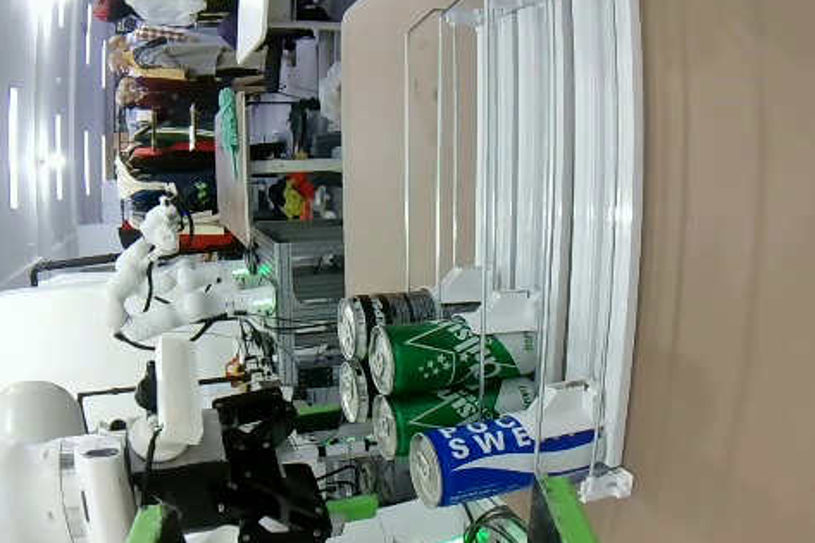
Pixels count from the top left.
(1) How wide should I open the fingers to get around the green can @ (429,355)?
Solution: 5.2 centimeters
(2) What's the depth to the green can @ (429,355)?
Solution: 46.1 centimeters
